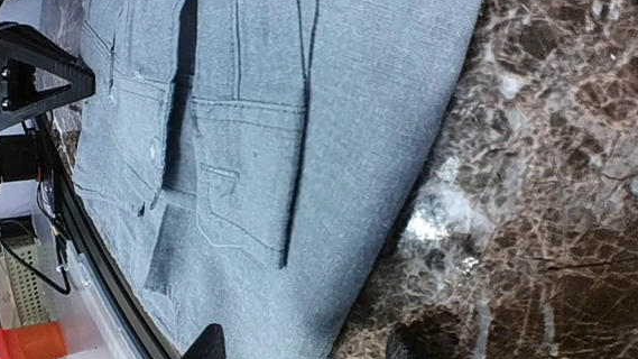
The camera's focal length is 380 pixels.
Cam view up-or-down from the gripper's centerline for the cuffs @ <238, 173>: up
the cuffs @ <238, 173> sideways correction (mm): 23 left
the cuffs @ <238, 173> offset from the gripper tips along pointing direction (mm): 48
